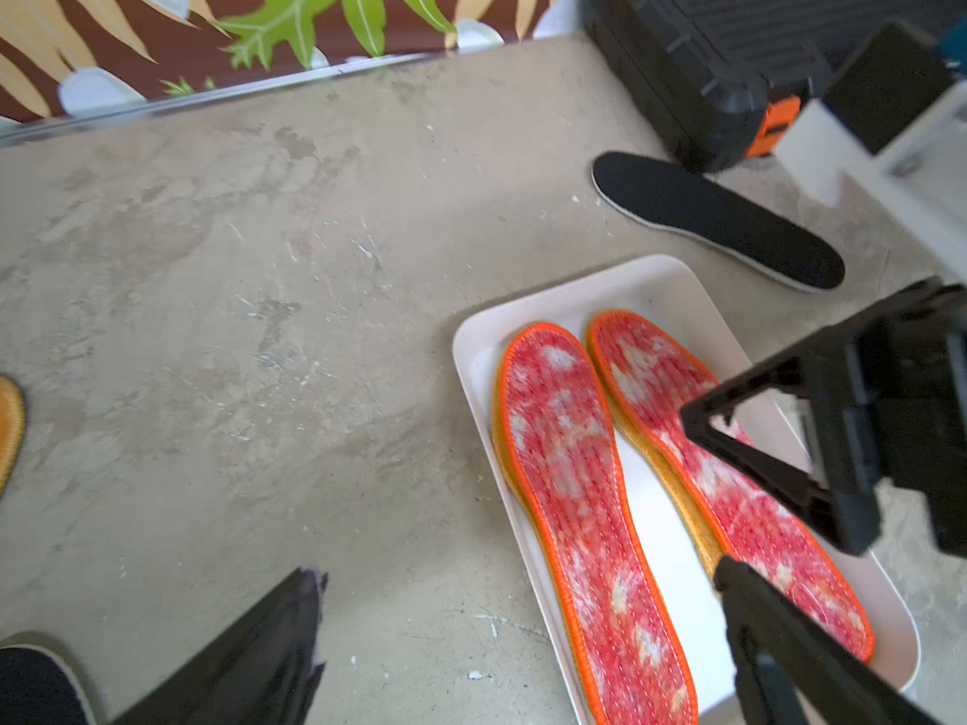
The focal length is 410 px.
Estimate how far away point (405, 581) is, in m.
0.246
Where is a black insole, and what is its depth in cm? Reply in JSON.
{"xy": [716, 217], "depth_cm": 37.7}
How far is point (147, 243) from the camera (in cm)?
33.2
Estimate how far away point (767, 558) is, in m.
0.245
